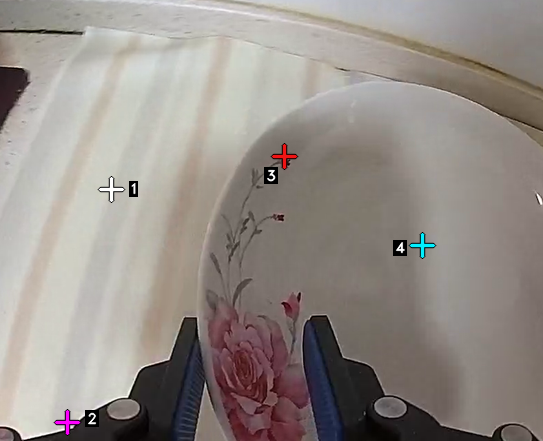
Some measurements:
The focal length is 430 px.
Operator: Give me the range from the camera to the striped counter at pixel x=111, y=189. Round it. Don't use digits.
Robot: Twenty-nine centimetres.
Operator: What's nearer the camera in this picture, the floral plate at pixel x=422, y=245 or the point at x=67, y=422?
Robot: The floral plate at pixel x=422, y=245.
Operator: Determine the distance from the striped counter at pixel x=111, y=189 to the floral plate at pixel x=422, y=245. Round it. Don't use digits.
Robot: Twenty-one centimetres.
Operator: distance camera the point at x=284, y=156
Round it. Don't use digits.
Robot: Fifteen centimetres.
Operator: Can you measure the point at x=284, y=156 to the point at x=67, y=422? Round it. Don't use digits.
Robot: Twenty centimetres.
